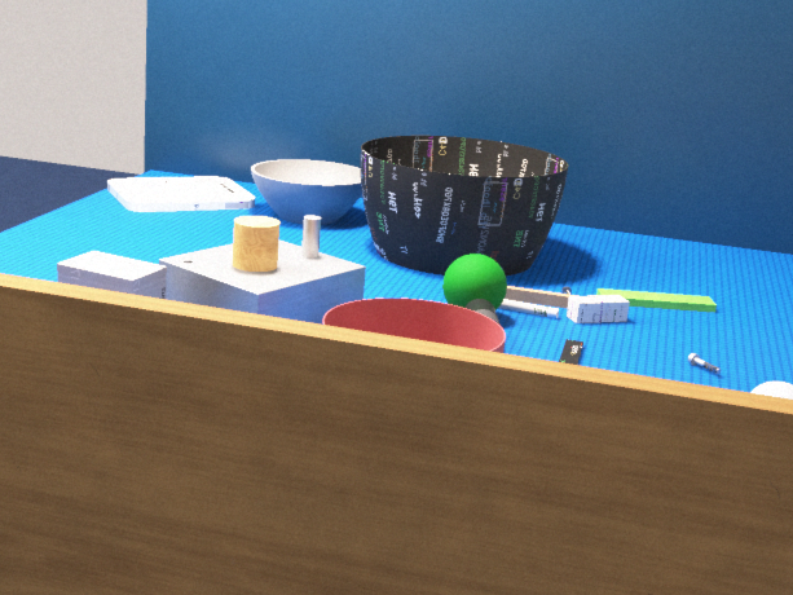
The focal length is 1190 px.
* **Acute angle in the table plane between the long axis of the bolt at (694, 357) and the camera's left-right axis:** 59 degrees
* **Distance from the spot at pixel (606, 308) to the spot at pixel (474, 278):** 15.5 centimeters
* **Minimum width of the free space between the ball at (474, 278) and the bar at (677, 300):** 13.8 centimeters
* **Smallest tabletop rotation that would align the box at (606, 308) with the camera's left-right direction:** 20 degrees
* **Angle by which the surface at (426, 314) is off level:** 88 degrees
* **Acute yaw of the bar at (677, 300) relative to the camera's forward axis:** 87 degrees
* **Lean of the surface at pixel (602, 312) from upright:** 0 degrees
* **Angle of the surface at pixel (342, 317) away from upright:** 2 degrees
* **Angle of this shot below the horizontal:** 17 degrees
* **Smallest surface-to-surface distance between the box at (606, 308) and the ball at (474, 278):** 7.3 centimeters
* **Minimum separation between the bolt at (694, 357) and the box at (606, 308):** 12.3 centimeters
